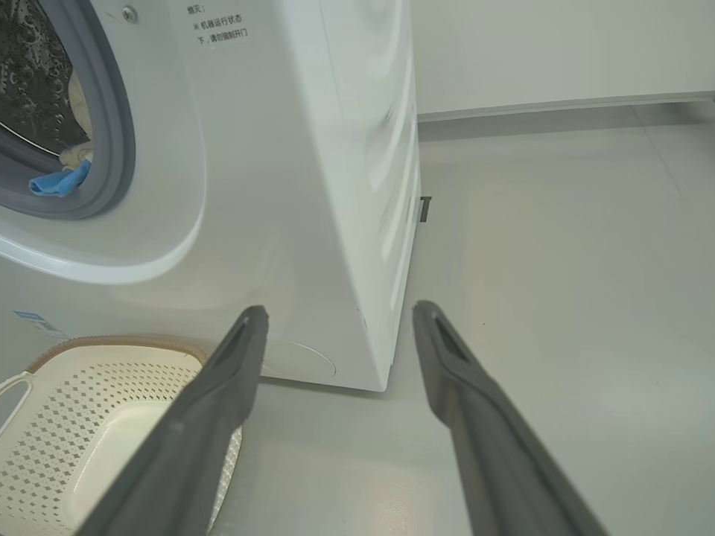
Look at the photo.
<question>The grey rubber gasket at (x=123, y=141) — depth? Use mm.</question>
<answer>262</answer>
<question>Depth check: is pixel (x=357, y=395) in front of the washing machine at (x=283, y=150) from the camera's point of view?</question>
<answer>no</answer>
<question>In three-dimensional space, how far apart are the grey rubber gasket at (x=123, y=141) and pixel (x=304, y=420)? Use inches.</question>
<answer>14.5</answer>
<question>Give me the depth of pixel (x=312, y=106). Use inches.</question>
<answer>7.7</answer>
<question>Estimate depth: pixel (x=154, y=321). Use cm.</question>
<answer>42.9</answer>
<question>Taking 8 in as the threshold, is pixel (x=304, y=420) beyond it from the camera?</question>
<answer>yes</answer>
